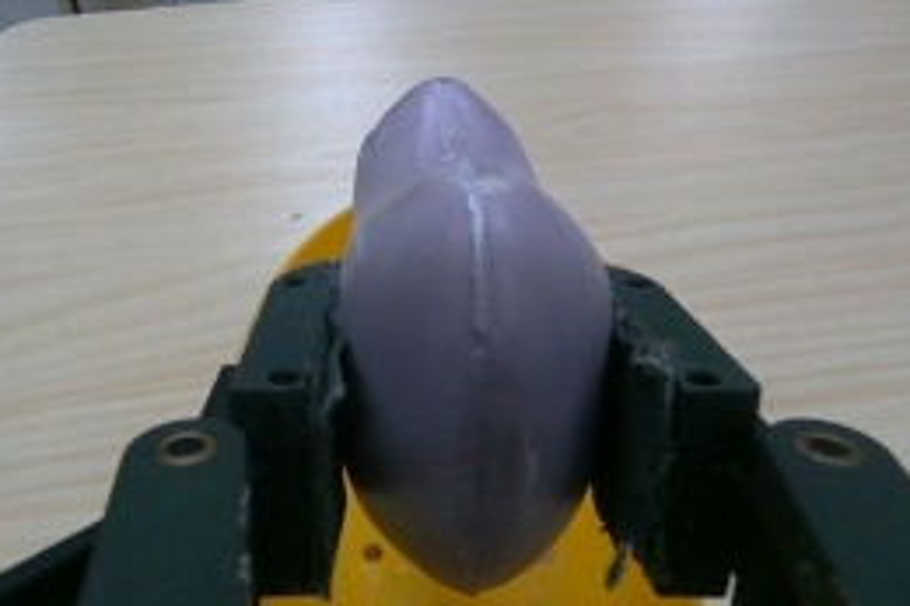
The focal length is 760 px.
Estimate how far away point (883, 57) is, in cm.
34.7
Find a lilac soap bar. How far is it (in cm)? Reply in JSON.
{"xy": [474, 299], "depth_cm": 7.6}
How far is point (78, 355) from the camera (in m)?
0.207
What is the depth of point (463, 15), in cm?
38.0
